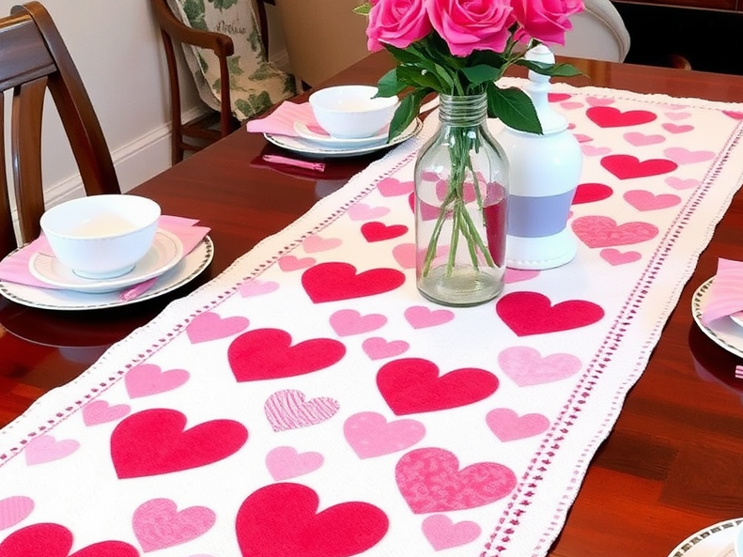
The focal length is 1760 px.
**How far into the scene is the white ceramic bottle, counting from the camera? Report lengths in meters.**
1.91 m

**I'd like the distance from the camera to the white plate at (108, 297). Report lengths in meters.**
1.90 m

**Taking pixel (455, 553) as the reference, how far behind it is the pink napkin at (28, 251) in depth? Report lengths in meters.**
0.47 m

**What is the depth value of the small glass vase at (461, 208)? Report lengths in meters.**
1.87 m

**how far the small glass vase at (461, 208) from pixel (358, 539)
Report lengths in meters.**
0.45 m

